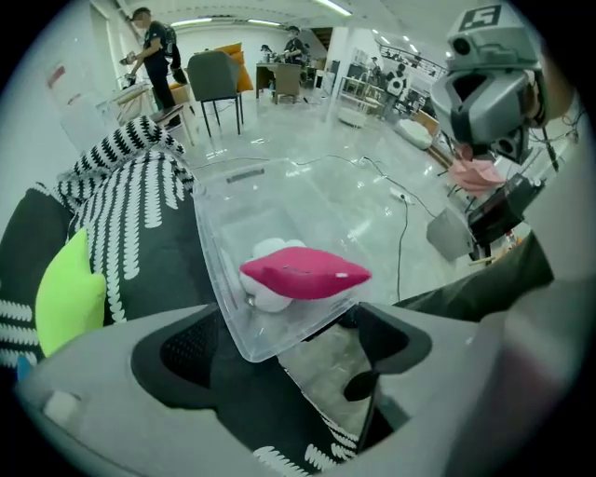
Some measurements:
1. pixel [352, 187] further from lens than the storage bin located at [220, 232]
yes
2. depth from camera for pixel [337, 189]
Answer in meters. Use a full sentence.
The distance from the camera to pixel [337, 189] is 0.991 meters.
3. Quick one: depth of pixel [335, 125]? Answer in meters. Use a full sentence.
From the viewpoint of this photo, pixel [335, 125] is 1.767 meters away.
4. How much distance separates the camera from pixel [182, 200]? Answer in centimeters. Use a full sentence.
The distance from the camera to pixel [182, 200] is 43.0 centimeters.
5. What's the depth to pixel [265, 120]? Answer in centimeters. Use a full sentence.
Pixel [265, 120] has a depth from the camera of 153.7 centimeters.
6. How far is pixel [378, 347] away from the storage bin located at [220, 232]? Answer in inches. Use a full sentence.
Between pixel [378, 347] and the storage bin located at [220, 232], the distance is 30.6 inches.
